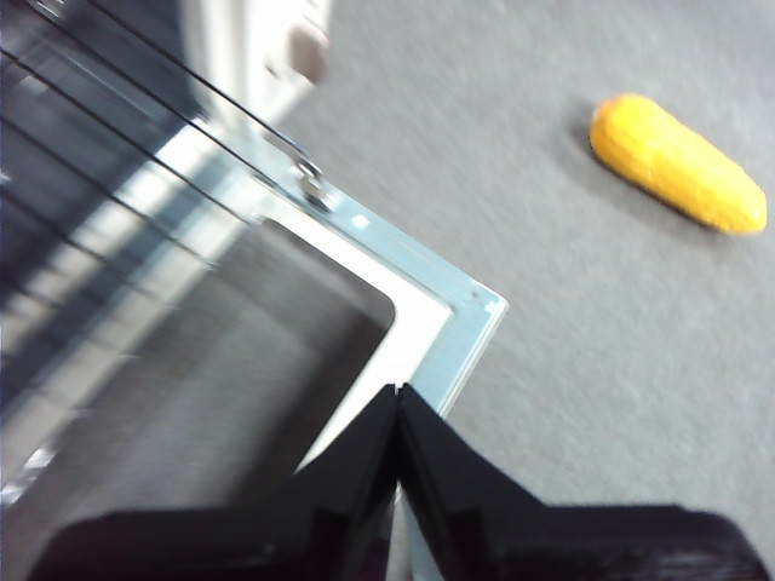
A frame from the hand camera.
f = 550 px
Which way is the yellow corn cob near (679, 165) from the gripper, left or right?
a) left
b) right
b) right
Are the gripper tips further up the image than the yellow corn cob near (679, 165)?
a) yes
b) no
b) no
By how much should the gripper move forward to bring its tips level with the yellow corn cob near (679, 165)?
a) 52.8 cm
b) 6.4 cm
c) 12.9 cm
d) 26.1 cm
d) 26.1 cm
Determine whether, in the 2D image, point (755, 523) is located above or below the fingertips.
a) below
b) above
a) below
